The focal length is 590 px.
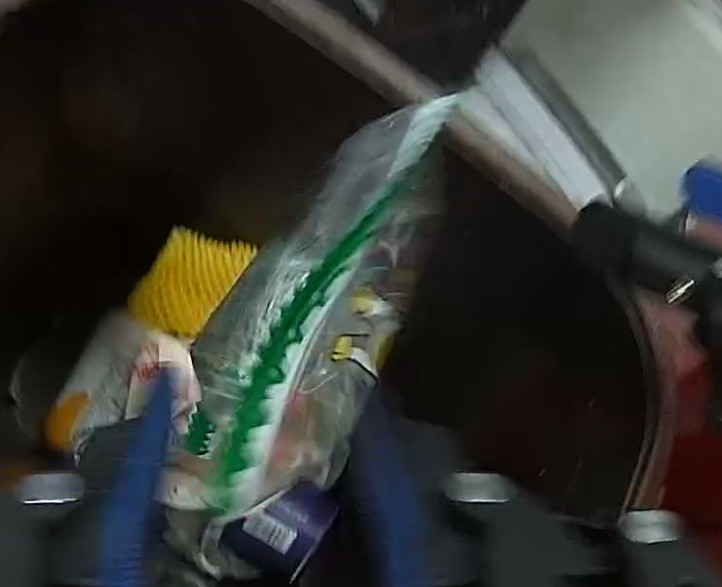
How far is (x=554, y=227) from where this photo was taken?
0.222m

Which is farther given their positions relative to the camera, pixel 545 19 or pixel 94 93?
pixel 545 19

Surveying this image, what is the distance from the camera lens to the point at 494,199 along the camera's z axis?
226 millimetres

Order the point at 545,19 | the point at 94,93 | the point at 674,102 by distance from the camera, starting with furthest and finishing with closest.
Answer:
the point at 545,19
the point at 674,102
the point at 94,93

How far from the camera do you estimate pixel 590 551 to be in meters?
0.073

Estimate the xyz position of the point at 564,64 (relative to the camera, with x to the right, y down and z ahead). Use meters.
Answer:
(0.416, -0.437, 1.062)

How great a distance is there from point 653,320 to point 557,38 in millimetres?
1000

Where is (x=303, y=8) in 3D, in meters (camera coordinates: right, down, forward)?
(-0.019, -0.107, 0.203)

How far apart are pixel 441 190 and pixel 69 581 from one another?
20.3 centimetres

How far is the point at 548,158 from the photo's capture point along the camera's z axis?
3.637ft

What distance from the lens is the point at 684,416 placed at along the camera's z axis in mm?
412

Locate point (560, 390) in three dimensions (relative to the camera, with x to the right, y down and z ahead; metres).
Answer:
(0.095, 0.047, 0.267)

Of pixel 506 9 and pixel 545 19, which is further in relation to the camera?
pixel 545 19

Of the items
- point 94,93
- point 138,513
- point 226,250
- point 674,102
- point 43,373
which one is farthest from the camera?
point 674,102

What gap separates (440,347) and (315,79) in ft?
0.554

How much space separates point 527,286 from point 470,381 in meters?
0.093

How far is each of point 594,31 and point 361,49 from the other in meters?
0.969

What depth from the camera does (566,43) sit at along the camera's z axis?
1.033 meters

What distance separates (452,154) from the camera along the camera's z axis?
0.219m

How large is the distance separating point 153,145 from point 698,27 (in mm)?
935

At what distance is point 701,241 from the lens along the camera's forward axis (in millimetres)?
121

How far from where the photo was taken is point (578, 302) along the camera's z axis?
240 millimetres
